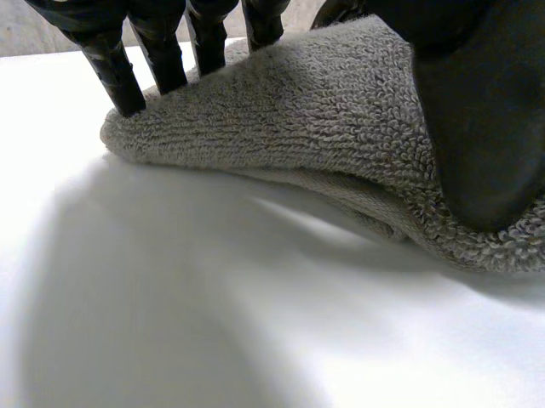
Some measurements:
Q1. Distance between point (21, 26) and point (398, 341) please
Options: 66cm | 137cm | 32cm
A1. 66cm

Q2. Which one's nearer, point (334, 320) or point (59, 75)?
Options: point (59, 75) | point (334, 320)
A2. point (334, 320)

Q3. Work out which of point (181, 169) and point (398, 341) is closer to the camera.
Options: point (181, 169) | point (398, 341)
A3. point (398, 341)

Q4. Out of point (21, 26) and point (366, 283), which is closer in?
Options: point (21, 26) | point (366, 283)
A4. point (366, 283)

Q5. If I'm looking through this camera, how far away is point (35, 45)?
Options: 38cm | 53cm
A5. 53cm

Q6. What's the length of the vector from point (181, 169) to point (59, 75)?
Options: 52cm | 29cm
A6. 29cm

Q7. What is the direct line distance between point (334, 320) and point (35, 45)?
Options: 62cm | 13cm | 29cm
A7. 62cm

